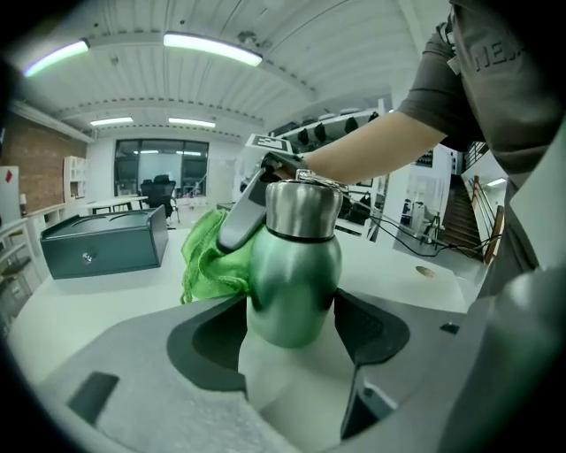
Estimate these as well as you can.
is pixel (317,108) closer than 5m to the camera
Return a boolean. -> True
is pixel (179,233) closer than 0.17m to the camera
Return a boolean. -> False
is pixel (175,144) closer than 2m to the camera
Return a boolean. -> False
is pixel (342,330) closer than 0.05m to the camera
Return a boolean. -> False
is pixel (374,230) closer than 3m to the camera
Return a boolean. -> True
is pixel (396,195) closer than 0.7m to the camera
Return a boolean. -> False
